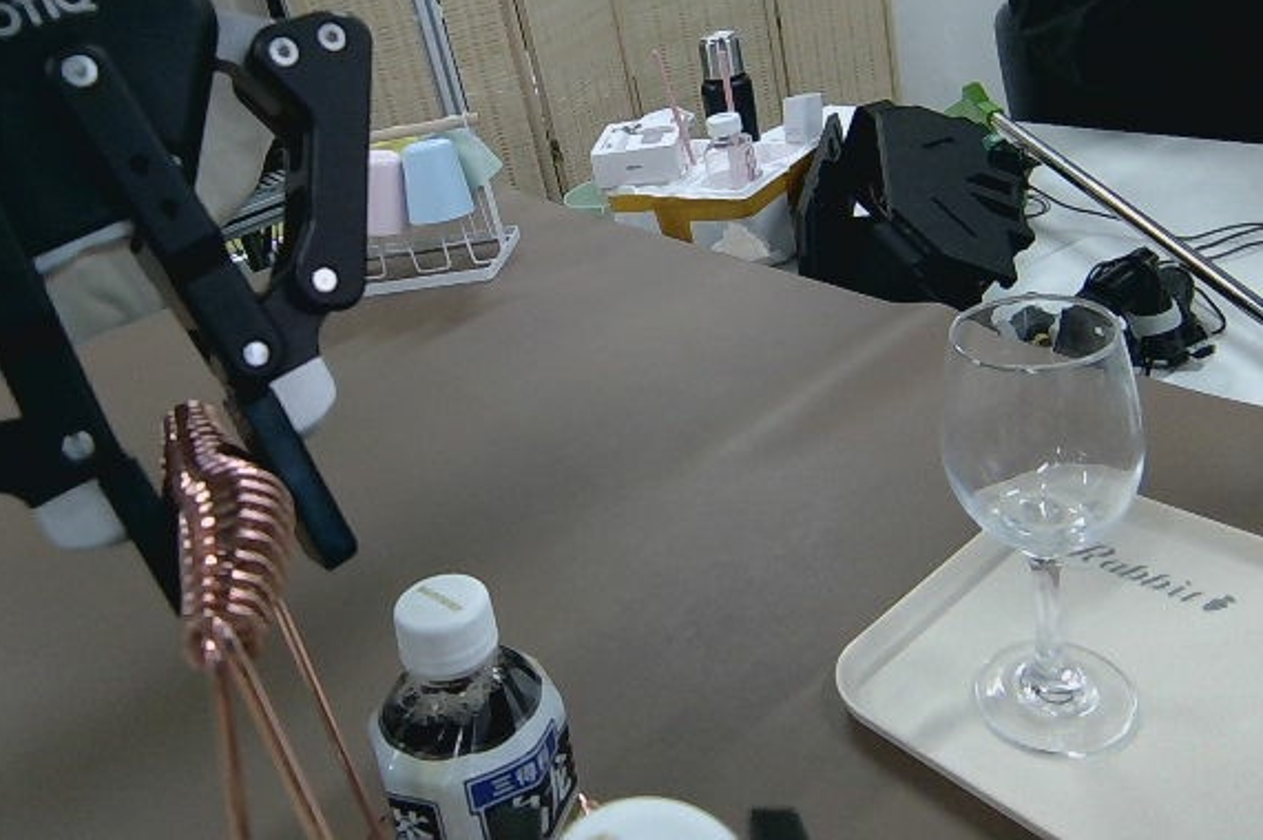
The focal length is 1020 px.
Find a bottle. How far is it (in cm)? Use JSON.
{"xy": [470, 735], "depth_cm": 30.8}
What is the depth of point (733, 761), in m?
0.49
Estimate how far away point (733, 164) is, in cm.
124.1
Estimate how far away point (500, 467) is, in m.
0.79
